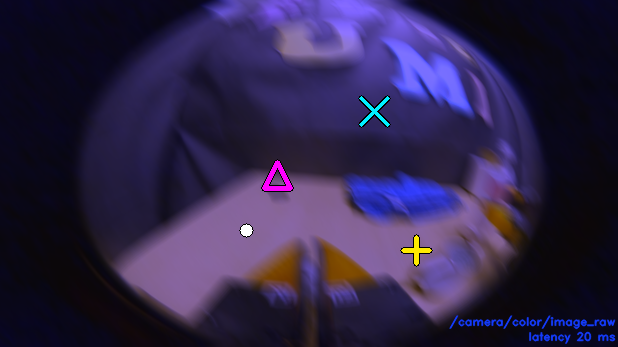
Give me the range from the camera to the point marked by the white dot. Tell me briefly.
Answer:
I'd estimate 24.6 centimetres.
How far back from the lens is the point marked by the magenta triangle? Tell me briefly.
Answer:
Its depth is about 56.4 centimetres.
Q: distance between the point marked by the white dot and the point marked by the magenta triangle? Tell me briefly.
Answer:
They're about 33.8 centimetres apart.
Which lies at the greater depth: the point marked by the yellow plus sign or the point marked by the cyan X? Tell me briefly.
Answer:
My answer is the point marked by the cyan X.
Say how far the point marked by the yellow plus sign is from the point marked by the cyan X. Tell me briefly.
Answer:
They're about 44.2 centimetres apart.
